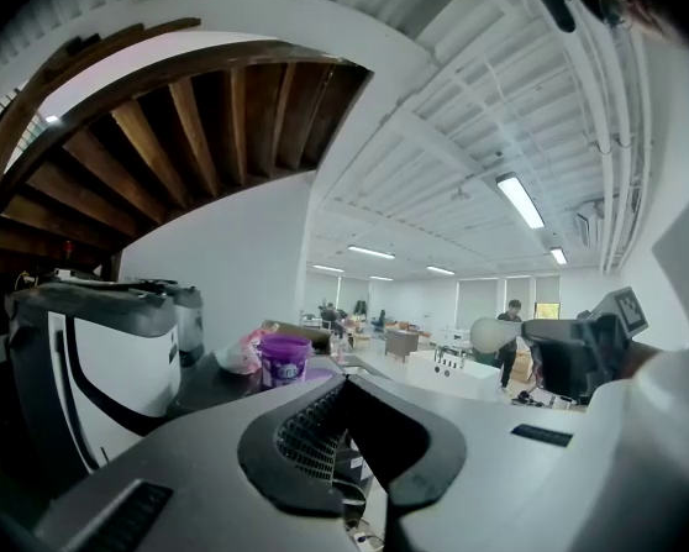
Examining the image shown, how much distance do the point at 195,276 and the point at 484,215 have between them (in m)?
3.661

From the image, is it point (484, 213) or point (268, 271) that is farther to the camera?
point (484, 213)

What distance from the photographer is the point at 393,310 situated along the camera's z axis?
594.7cm

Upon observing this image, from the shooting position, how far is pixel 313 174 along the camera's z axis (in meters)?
1.921

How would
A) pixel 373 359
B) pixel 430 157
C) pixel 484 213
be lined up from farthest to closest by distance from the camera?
pixel 373 359
pixel 484 213
pixel 430 157

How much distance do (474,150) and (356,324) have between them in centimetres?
500.1

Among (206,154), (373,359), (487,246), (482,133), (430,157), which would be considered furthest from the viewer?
(373,359)

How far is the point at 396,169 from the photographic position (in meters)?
1.886

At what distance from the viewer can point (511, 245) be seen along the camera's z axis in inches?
120.20

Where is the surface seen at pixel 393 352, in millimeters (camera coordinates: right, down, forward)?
(1297, 2033, 4641)

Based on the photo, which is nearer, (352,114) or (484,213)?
(352,114)

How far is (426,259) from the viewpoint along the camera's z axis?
15.493ft

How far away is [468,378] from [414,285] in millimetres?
4057

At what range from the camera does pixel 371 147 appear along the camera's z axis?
4.470ft

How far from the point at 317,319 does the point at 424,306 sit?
359.6 cm

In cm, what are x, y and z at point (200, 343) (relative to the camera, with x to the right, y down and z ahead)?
(-110.7, 51.5, 117.5)

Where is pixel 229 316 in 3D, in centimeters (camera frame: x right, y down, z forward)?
(-105.7, 36.8, 152.7)

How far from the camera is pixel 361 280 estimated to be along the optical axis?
561.7cm

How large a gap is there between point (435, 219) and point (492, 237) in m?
1.336

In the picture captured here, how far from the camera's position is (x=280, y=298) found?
1.771 meters

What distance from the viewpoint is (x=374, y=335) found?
18.547ft

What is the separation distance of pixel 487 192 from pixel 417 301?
16.242 ft
